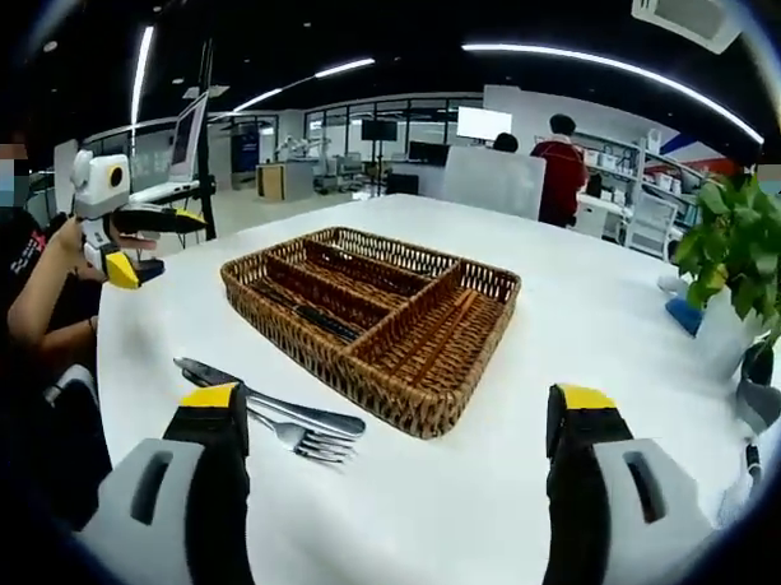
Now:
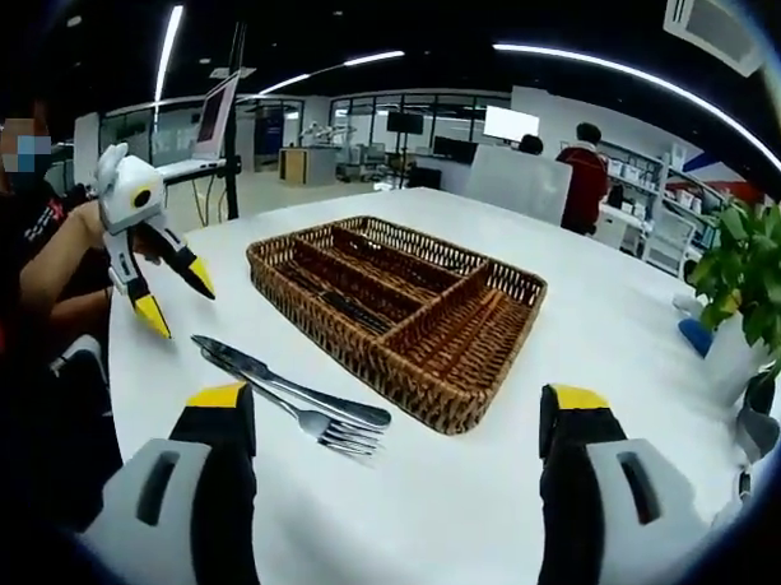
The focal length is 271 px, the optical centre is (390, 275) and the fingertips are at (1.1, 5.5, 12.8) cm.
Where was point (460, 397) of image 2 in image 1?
[428, 400]
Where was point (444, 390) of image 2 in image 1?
[410, 394]
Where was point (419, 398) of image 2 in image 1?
[390, 404]
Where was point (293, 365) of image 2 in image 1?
[269, 379]
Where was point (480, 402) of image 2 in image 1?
[451, 403]
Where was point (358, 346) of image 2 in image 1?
[327, 356]
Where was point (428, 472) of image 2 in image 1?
[404, 476]
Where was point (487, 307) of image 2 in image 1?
[460, 308]
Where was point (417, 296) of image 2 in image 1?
[387, 303]
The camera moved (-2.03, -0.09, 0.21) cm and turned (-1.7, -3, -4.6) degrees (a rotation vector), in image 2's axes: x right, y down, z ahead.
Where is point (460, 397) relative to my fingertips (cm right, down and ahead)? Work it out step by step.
Same point in image 1: (428, 400)
Lens distortion: too large to triangulate
Depth ≈ 16.2 cm
Right of the camera ≈ 4.6 cm
Down from the camera ≈ 8.1 cm
Offset = (right, down, depth) - fingertips = (4.6, 8.1, 16.2) - (1.1, 5.5, 12.8) = (3.5, 2.6, 3.4) cm
Between the fingers? no
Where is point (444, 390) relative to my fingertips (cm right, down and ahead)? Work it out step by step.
Same point in image 1: (410, 394)
Lens distortion: too large to triangulate
Depth ≈ 16.9 cm
Right of the camera ≈ 3.6 cm
Down from the camera ≈ 7.8 cm
Offset = (right, down, depth) - fingertips = (3.6, 7.8, 16.9) - (1.1, 5.5, 12.8) = (2.5, 2.3, 4.1) cm
Between the fingers? no
